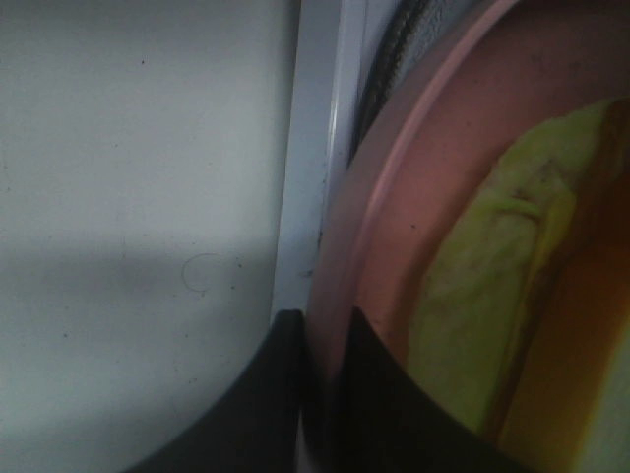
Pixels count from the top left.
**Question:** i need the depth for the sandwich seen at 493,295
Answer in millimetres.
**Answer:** 131 millimetres.

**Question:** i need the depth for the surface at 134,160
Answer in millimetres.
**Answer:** 164 millimetres.

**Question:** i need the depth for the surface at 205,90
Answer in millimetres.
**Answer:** 171 millimetres.

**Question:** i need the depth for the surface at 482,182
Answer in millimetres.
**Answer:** 135 millimetres.

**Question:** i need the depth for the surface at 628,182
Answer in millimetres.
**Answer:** 127 millimetres.

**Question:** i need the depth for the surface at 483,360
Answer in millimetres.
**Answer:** 129 millimetres.

